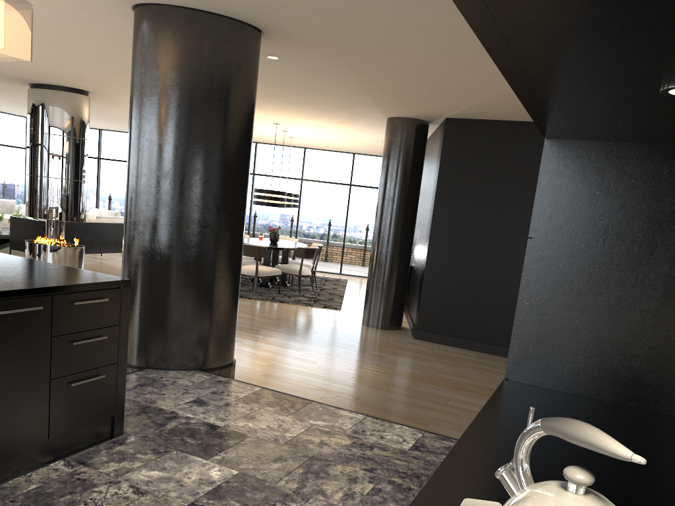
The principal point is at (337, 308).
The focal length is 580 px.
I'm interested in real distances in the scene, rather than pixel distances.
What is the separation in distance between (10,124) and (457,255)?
11.2 meters

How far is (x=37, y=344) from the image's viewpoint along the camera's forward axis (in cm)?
255

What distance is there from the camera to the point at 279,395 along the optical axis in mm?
4037

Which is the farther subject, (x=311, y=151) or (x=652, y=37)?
(x=311, y=151)

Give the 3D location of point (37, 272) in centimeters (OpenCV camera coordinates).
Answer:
(-148, -18, 287)

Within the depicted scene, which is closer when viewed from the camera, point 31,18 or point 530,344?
point 530,344

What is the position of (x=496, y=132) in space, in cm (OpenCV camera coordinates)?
(184, -205, 674)

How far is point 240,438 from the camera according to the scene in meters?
3.26

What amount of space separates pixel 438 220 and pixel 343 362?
2.36 metres

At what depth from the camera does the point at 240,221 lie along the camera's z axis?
174 inches

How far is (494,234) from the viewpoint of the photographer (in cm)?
688

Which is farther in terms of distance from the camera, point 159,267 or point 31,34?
point 159,267

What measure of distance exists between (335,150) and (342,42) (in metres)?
8.75

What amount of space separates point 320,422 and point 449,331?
3.93 m

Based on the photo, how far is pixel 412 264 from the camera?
9001 millimetres

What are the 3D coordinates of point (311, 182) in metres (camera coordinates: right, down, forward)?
(-0.59, -2.85, 13.09)

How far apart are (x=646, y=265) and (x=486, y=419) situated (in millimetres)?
730

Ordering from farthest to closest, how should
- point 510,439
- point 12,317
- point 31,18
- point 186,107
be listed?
point 186,107, point 31,18, point 12,317, point 510,439

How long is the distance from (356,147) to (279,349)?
262 inches

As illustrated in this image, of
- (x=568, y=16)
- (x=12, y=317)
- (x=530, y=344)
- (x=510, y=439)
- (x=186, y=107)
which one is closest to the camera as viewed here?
(x=568, y=16)

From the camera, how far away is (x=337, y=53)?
15.1 feet

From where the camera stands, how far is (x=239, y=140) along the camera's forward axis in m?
4.23

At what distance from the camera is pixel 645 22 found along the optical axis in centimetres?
79
